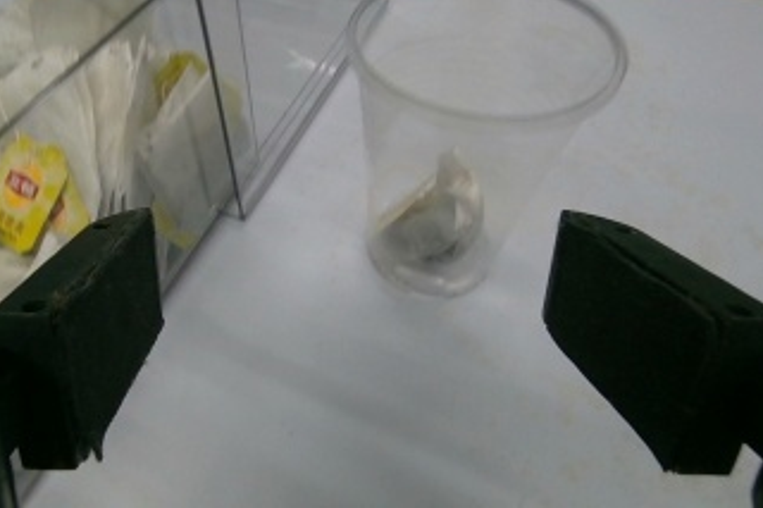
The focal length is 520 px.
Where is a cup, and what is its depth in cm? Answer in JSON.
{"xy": [487, 58], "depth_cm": 16.6}
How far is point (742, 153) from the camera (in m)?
0.23
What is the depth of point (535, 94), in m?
0.16
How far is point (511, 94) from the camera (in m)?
0.17
